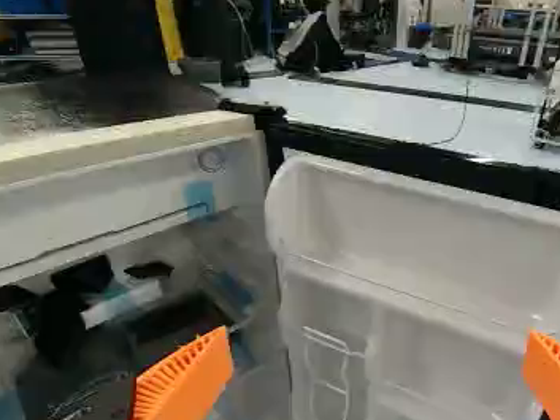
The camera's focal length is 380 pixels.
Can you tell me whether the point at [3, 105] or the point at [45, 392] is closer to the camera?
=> the point at [3, 105]
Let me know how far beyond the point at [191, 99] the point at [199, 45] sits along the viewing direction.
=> 402.1 centimetres
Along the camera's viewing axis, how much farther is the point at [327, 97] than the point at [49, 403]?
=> 376.8 centimetres
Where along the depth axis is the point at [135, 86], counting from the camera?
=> 67.7 centimetres
